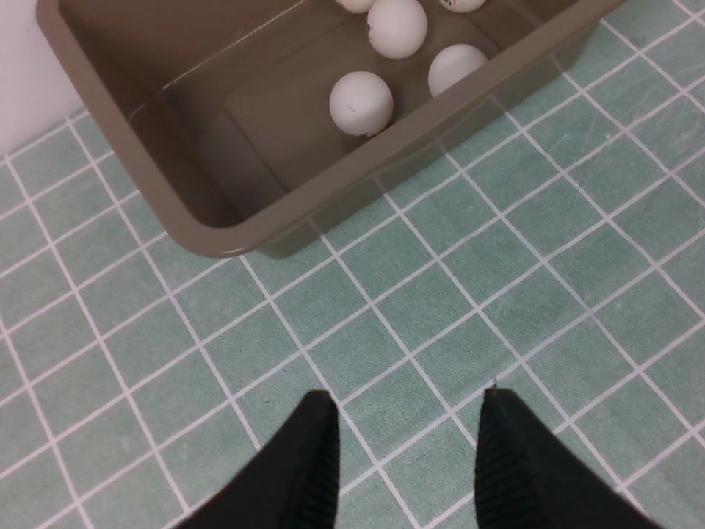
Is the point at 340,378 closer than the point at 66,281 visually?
Yes

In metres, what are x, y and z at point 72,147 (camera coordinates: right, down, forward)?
(-0.192, -0.081, 0.472)

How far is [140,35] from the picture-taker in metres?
0.44

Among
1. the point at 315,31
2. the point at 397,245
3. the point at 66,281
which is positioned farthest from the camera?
the point at 315,31

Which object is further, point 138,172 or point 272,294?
point 272,294

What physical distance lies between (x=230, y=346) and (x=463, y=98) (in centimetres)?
19.3

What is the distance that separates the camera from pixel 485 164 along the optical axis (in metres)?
0.42

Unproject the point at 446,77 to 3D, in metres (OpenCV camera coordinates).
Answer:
(0.057, -0.114, 0.402)

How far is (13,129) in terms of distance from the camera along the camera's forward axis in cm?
47.2

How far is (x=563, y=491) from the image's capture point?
0.08 metres

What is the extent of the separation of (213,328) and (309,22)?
0.23 metres

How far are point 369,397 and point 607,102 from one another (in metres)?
0.24

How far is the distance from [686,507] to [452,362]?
13.7 centimetres

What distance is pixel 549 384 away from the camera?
1.163 ft

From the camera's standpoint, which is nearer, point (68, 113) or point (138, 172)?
point (138, 172)

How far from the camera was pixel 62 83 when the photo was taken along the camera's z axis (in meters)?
0.47

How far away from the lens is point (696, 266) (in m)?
0.37

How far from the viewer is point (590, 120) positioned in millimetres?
417

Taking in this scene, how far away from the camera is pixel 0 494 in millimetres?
380

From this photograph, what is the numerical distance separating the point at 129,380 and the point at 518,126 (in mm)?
285

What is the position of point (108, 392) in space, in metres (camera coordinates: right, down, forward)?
(-0.141, 0.074, 0.394)

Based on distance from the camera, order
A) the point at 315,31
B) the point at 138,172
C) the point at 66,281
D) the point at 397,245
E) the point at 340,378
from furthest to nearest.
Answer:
the point at 315,31 → the point at 66,281 → the point at 397,245 → the point at 340,378 → the point at 138,172
